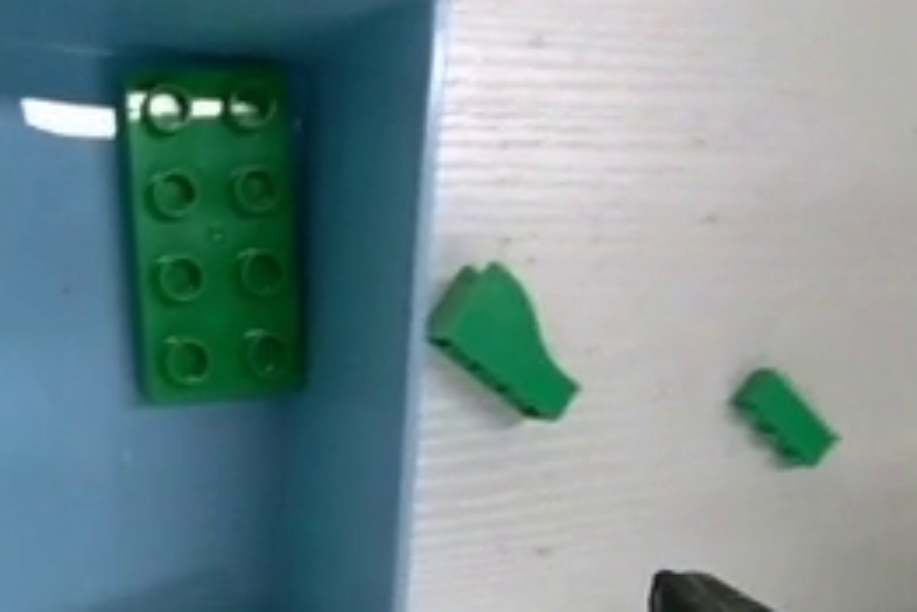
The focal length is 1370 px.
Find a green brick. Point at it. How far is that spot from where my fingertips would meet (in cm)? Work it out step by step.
Where the fingertips would meet: at (243, 602), depth ≈ 14.9 cm
Green brick: at (204, 127), depth ≈ 26.4 cm
Ahead = object depth - fingertip depth = 26.4 - 14.9 = 11.5 cm
Right of the fingertips ≈ -1.2 cm
Down from the fingertips ≈ -7.9 cm
Straight-line distance = √(ahead² + right² + down²) = √(11.5² + (-1.2)² + (-7.9)²) = 14.0 cm
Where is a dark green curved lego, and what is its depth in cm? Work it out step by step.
Pixel: (484, 326)
Opposite edges: (449, 290), (575, 390)
Span in pixels = √((575 - 449)² + (390 - 290)²) = 161 px
True span ≈ 3.4 cm
Depth = focal length · true span / span in pixels = 1370 · 3.4 / 161 = 28.9 cm
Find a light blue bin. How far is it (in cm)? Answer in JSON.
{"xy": [120, 529], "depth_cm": 27.7}
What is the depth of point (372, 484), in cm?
23.4
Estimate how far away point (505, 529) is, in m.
0.302
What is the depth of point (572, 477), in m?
0.305
